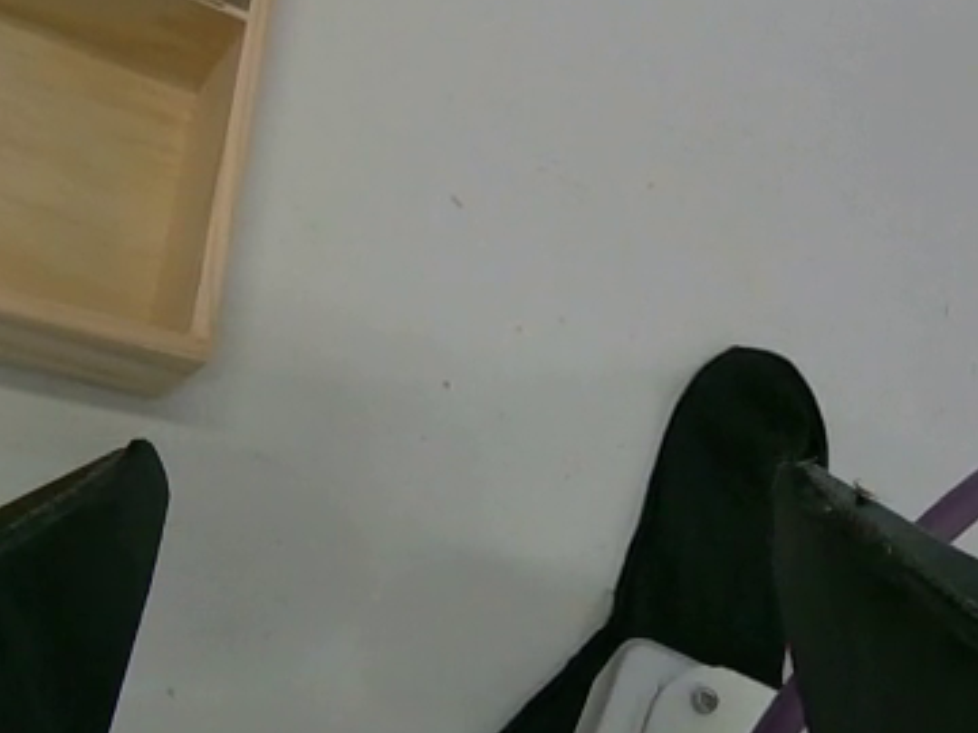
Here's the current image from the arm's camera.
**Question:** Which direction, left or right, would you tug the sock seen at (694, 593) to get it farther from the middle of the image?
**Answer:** Right

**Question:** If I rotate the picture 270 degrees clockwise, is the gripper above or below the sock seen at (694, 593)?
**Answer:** Below

